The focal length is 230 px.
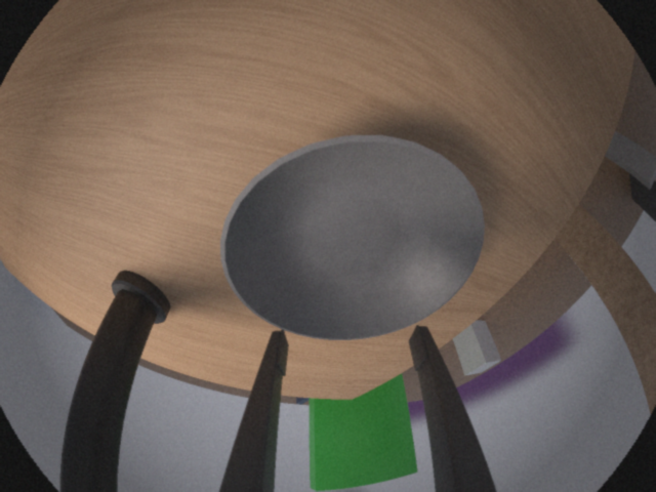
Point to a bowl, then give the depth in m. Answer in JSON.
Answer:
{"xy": [353, 238], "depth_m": 0.175}

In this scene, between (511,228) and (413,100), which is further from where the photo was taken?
(511,228)

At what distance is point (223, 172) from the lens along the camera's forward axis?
13.9cm

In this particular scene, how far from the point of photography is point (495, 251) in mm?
197

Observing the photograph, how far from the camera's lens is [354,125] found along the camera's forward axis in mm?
124

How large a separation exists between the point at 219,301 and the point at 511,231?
1.073ft

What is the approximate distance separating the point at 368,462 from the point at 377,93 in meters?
1.974

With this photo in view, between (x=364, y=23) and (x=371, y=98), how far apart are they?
4.9 centimetres

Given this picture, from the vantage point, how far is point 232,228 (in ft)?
0.397

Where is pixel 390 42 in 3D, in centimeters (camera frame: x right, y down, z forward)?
(3.5, -11.6, 8.9)

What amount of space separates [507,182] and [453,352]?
9.037 feet

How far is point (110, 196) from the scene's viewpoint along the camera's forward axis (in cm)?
13.7

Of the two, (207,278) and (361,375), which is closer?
(207,278)

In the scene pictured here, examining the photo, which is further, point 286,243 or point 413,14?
point 286,243

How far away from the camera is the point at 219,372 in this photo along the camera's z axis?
16.20 inches

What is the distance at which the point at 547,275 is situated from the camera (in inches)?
54.57

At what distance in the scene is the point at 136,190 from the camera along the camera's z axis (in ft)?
0.455

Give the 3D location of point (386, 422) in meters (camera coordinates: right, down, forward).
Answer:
(0.478, 1.433, 1.403)
